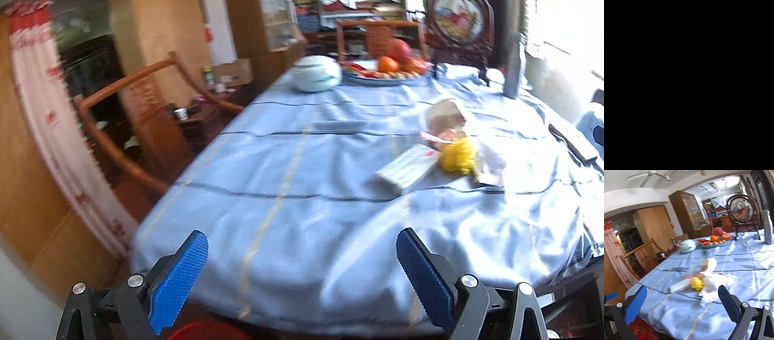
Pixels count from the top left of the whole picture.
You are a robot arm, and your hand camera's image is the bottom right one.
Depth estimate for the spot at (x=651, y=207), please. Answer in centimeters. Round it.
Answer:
Approximately 213 centimeters.
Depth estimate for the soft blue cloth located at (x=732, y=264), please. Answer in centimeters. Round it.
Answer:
Approximately 38 centimeters.
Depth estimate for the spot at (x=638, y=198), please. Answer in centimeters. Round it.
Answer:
Approximately 147 centimeters.
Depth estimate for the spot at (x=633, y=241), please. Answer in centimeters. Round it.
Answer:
Approximately 352 centimeters.
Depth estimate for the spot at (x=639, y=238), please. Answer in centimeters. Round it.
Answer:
Approximately 374 centimeters.
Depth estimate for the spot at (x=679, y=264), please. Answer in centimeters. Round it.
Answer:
Approximately 56 centimeters.
